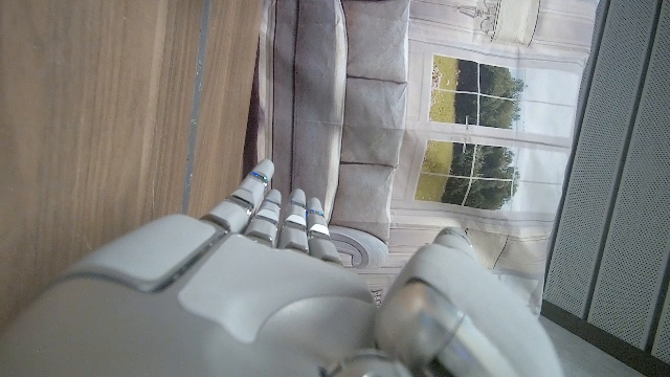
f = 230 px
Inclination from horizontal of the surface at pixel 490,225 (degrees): 78
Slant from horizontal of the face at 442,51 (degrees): 89
